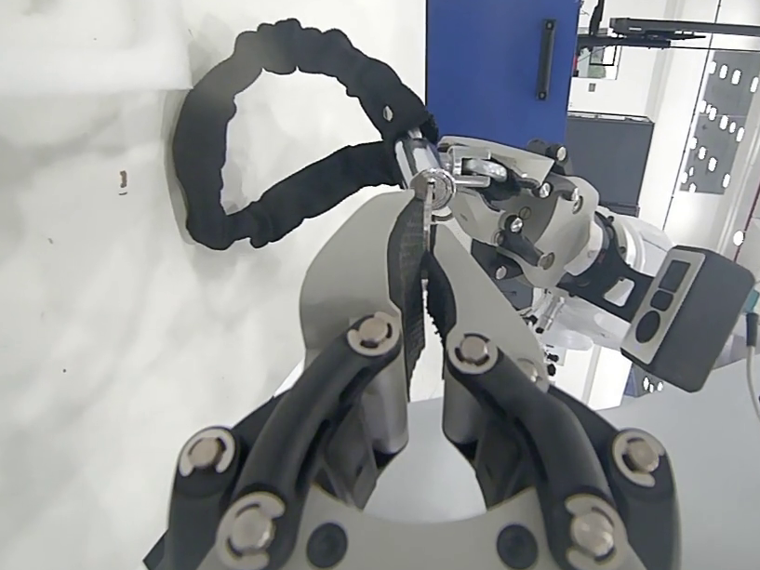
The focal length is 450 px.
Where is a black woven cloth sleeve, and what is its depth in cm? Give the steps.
Pixel: (296, 46)
Edges: (242, 33), (328, 209)
Size in pixels = √((328 - 242)² + (209 - 33)²) = 196 px
True size ≈ 10.9 cm
Depth = focal length · true size / size in pixels = 450 · 10.9 / 196 = 25.0 cm
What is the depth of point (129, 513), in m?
0.235
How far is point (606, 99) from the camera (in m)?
5.642
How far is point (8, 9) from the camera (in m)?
0.127
